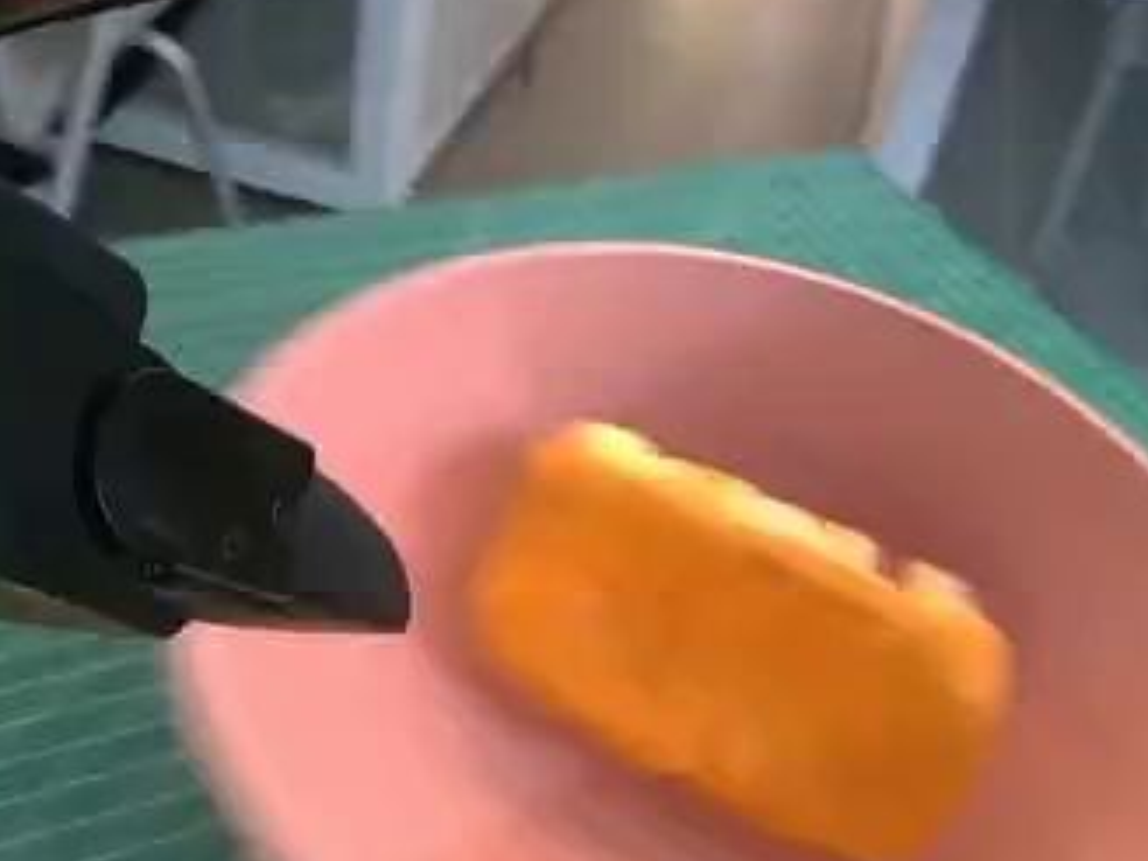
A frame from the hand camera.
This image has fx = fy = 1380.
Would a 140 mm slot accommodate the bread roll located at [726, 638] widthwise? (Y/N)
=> Y
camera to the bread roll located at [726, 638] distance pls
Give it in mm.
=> Approximately 261 mm
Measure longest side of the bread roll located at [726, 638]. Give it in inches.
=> Approximately 3.9 in
